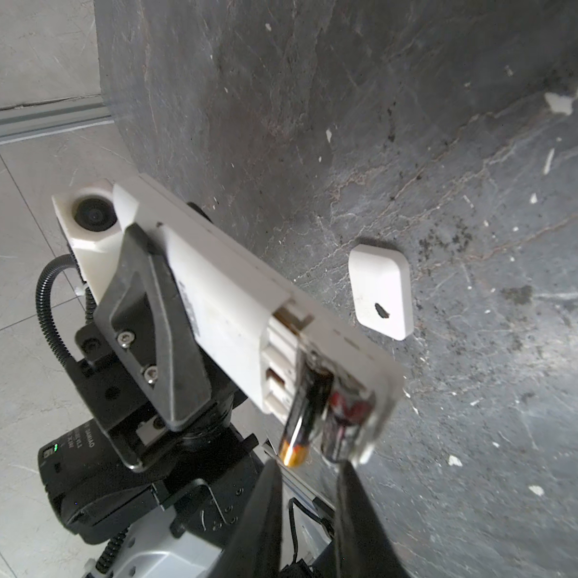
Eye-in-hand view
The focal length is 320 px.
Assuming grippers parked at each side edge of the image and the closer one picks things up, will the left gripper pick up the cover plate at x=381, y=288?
No
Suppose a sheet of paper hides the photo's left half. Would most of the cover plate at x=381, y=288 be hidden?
No
